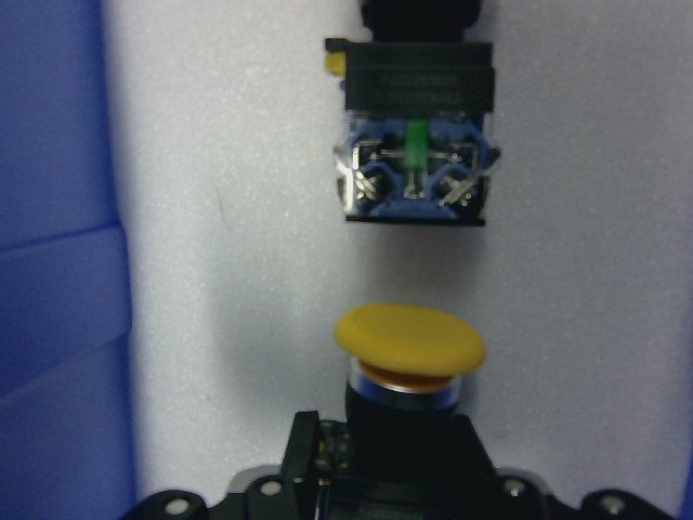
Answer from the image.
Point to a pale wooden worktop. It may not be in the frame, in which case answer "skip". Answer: skip
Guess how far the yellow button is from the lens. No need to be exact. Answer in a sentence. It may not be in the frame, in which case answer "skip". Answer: It's about 0.13 meters away.
